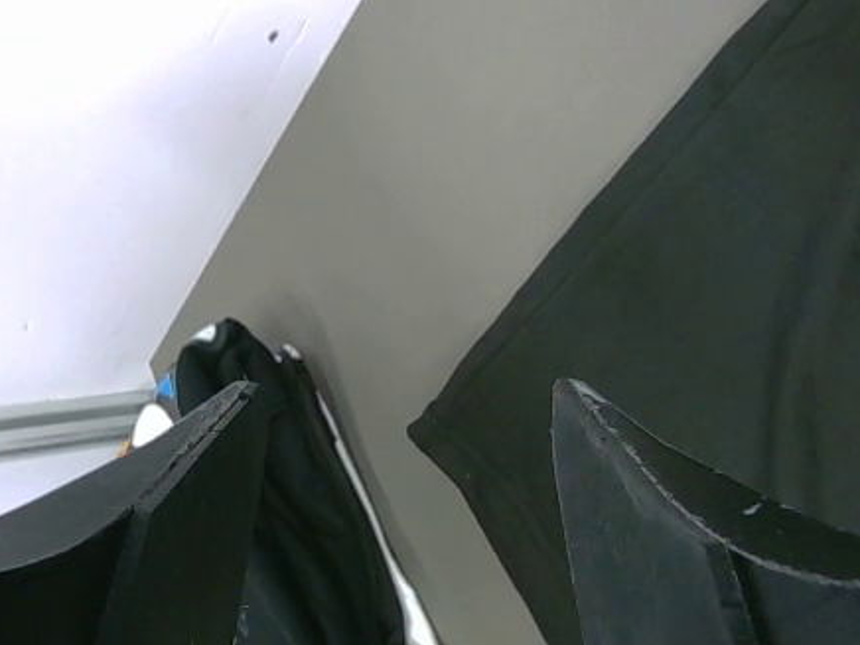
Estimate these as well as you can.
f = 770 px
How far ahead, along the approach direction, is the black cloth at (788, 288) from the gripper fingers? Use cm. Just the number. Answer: 8.2
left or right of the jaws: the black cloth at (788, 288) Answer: right
